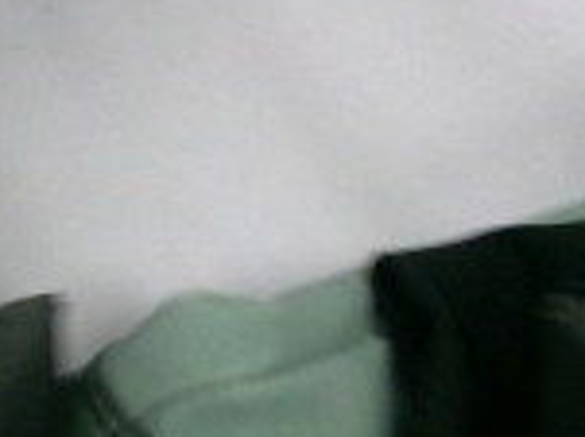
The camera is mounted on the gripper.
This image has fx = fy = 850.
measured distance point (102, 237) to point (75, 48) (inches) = 1.3
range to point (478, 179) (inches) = 5.1
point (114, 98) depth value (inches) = 5.1
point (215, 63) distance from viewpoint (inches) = 5.3
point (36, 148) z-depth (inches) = 4.9
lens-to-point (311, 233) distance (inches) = 4.8
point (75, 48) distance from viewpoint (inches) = 5.3
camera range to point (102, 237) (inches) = 4.7
